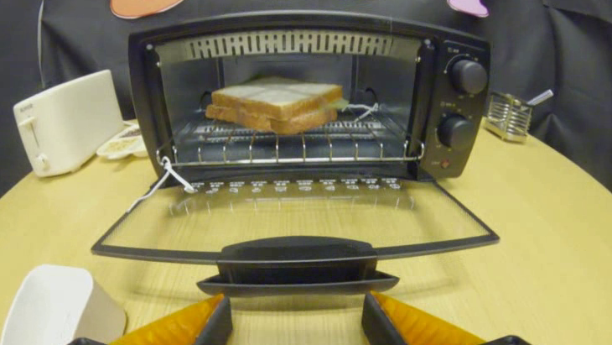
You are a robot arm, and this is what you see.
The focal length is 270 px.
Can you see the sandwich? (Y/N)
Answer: Y.
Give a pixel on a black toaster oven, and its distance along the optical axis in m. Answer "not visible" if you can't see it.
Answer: (451, 105), 0.223 metres
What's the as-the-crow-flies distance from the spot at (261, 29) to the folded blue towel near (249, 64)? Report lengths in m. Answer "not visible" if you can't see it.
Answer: not visible
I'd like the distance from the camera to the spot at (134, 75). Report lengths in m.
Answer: ~0.184 metres.
